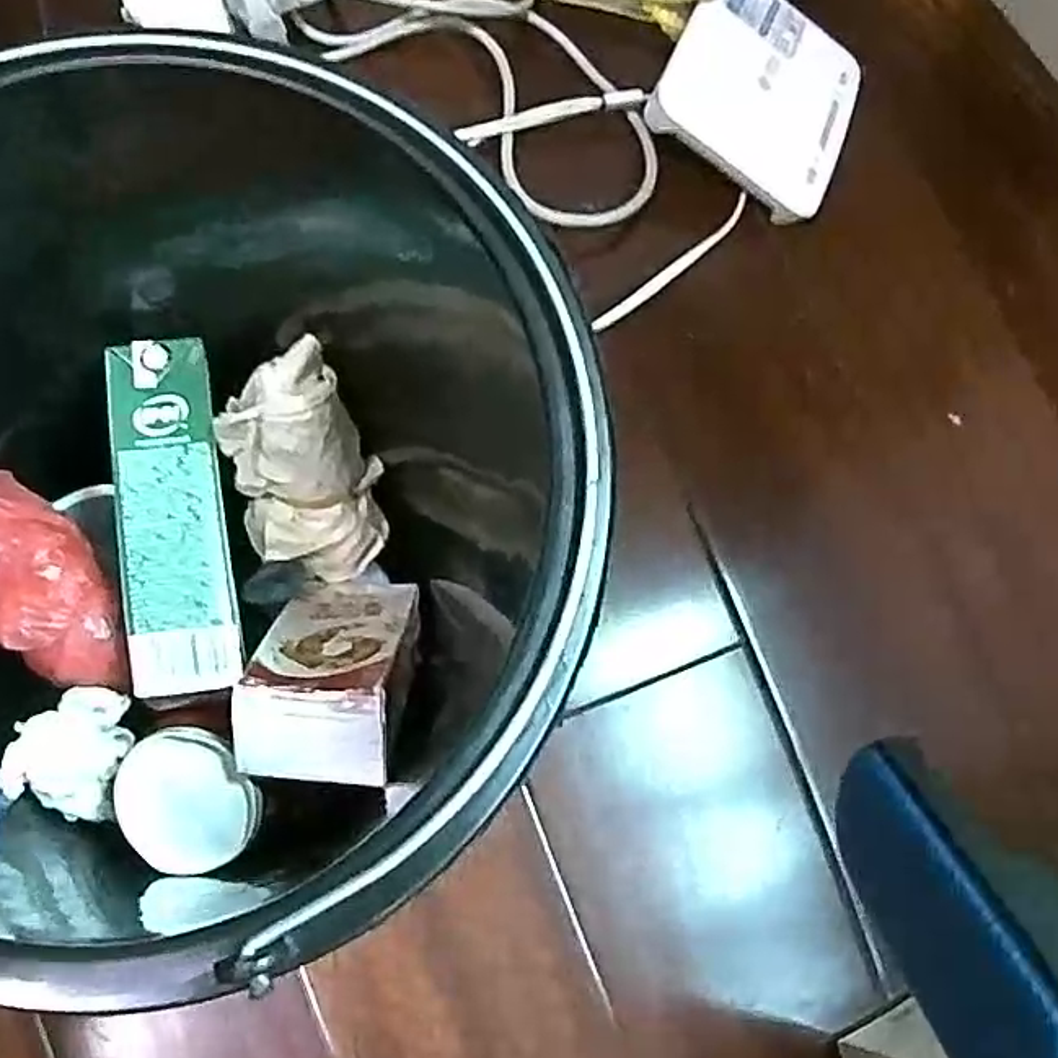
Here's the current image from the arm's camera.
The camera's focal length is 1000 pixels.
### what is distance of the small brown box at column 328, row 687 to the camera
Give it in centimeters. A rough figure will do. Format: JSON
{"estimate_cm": 32}

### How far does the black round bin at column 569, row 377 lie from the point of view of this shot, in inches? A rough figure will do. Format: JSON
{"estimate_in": 9}

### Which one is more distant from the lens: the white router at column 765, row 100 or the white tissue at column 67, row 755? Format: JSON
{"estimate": "white router"}

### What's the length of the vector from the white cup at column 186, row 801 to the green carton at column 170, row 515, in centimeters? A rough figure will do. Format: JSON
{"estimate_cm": 10}

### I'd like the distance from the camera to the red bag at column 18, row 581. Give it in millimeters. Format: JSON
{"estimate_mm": 329}

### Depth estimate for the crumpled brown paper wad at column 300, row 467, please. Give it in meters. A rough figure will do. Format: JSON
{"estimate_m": 0.36}

